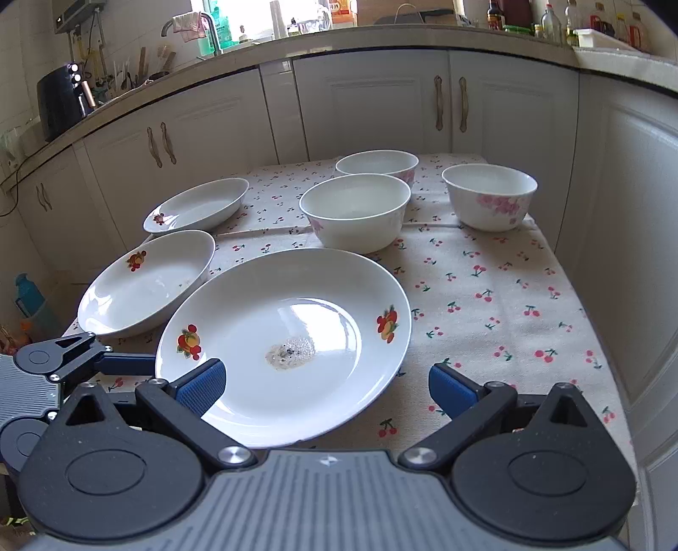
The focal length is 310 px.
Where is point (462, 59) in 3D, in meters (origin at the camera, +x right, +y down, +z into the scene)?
(0.319, -0.549, 0.554)

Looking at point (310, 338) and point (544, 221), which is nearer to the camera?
point (310, 338)

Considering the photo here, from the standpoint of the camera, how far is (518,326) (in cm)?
20.8

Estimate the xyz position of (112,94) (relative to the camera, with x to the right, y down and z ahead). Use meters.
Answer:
(-1.049, -0.955, 1.043)

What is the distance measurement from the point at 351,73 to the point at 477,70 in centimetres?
31.3

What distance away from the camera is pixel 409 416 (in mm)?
174

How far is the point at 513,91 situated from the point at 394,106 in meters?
0.318

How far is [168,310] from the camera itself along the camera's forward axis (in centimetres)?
25.9

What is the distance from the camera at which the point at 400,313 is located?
205mm

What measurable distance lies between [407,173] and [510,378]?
27.2 cm

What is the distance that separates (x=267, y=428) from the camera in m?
0.176

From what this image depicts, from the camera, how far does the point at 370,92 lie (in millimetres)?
663

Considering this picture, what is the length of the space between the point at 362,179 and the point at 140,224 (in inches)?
40.30

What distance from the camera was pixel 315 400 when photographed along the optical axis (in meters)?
0.194

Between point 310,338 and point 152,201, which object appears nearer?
point 310,338

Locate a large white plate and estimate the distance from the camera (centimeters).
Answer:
(288, 339), 23.8 centimeters

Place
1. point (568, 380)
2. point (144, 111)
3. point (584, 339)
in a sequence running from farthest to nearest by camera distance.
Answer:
1. point (144, 111)
2. point (584, 339)
3. point (568, 380)

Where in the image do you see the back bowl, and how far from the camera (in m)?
[376,163], 0.433 m

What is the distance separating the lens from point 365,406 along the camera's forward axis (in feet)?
0.496

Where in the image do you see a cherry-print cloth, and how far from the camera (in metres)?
(487,305), 0.232 metres
